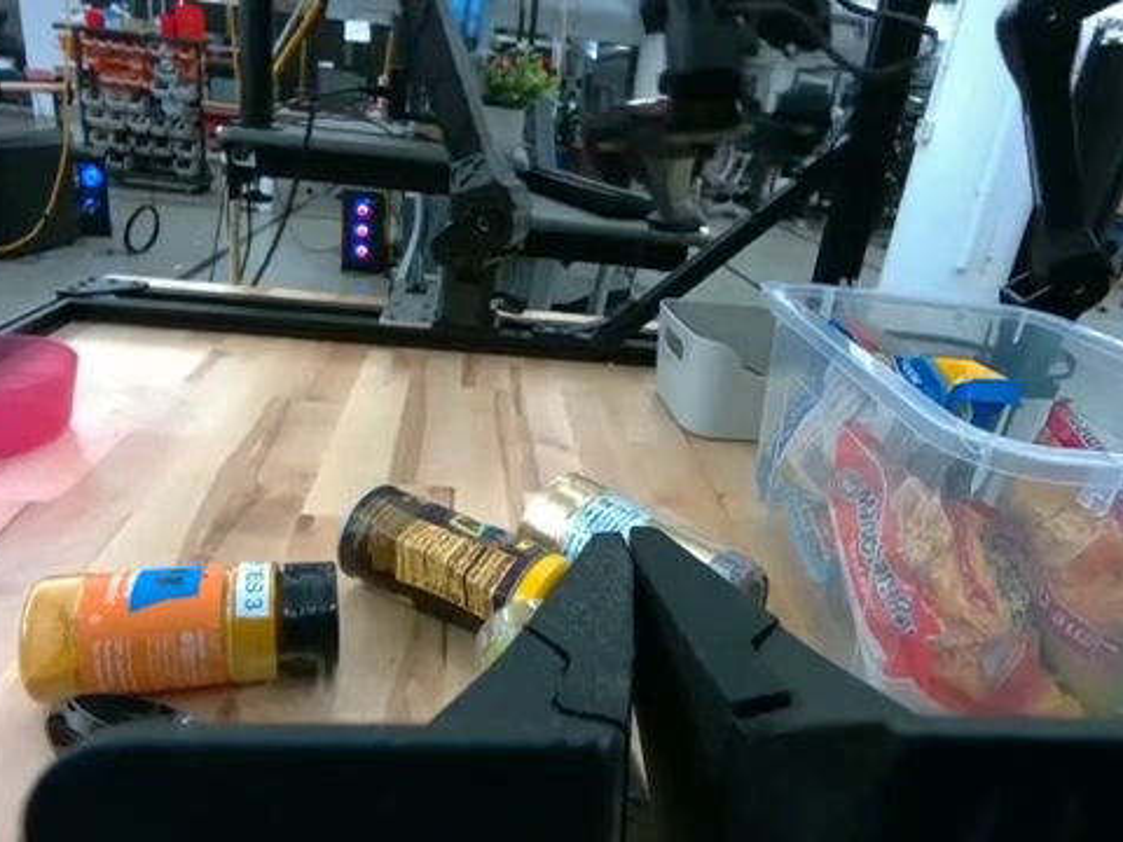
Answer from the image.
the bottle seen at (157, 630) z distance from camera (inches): 11.0
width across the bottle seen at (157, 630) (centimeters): 4.5
